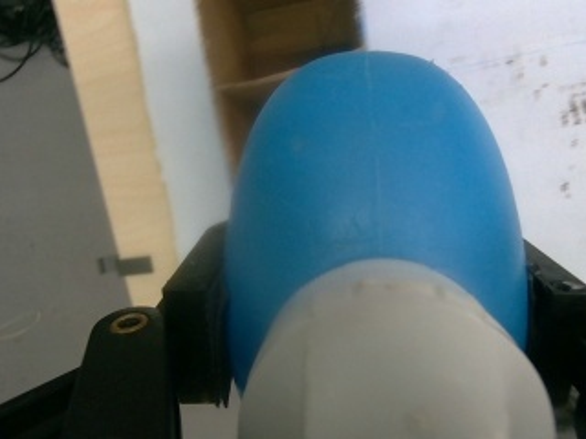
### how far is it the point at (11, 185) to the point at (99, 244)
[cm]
Approximately 29.5cm

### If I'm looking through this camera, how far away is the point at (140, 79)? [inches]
Approximately 16.9in

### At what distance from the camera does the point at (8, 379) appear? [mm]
Approximately 1243mm

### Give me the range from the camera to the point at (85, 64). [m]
Approximately 0.435m

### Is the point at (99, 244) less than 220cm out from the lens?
Yes

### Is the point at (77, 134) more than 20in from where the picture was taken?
Yes

